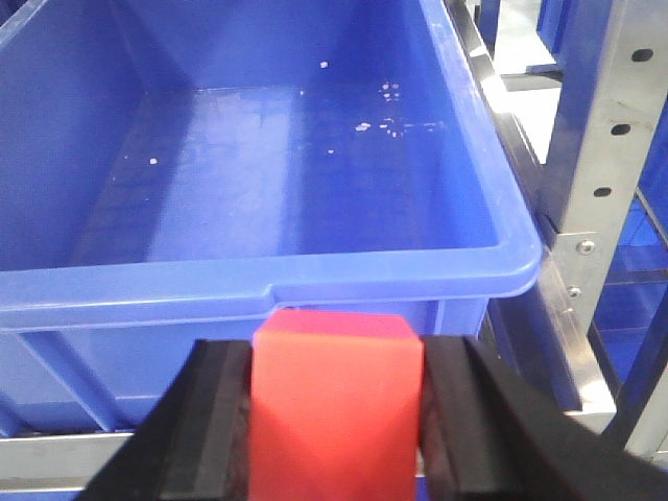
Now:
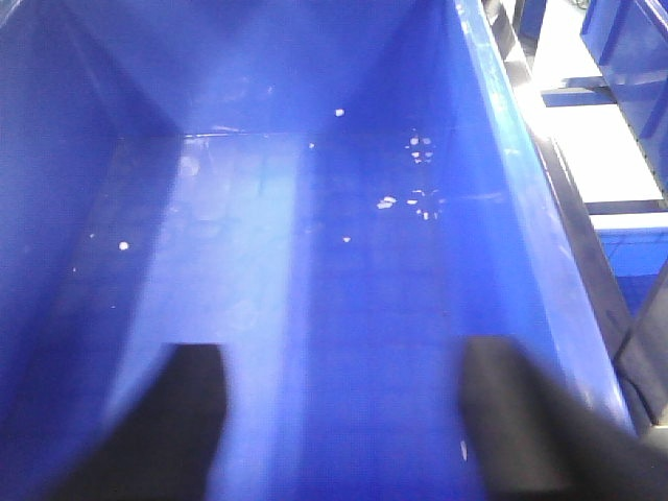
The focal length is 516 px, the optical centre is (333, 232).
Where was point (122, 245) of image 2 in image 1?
[152, 161]
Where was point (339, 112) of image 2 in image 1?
[324, 64]
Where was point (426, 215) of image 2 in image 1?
[394, 134]
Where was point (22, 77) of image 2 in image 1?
[78, 22]
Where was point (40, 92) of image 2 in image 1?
[89, 37]
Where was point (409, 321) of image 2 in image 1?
[380, 199]
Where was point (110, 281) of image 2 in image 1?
[143, 184]
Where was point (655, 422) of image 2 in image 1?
[558, 231]
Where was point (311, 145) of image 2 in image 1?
[302, 92]
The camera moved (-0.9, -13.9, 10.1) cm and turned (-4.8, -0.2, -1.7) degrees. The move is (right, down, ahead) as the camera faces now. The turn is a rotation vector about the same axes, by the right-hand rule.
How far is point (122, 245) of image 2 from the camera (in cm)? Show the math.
In image 1: (152, 161)
Lens distortion: small
With the camera's turn undone = (152, 161) rotated by (4.8, 0.2, 1.7) degrees = (154, 111)
Shift in y = 111 − 245 = -134 px
Pixels from centre = 111 − 232 = -121 px
Depth = (focal length × move down − pixels from centre × move ahead) ÷ shift = (516 × (-13.9) − (-121) × 10.1) ÷ (-134) = (-7172.4 − (-1222.1)) ÷ (-134) = -5950.3 ÷ (-134) = 44.4 cm
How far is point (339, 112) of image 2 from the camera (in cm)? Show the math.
In image 1: (324, 64)
Lens distortion: small
With the camera's turn undone = (324, 64) rotated by (4.8, 0.2, 1.7) degrees = (331, 15)
Shift in y = 15 − 112 = -97 px
Pixels from centre = 15 − 232 = -217 px
Depth = (focal length × move down − pixels from centre × move ahead) ÷ shift = (516 × (-13.9) − (-217) × 10.1) ÷ (-97) = (-7172.4 − (-2191.7)) ÷ (-97) = -4980.7 ÷ (-97) = 51.3 cm
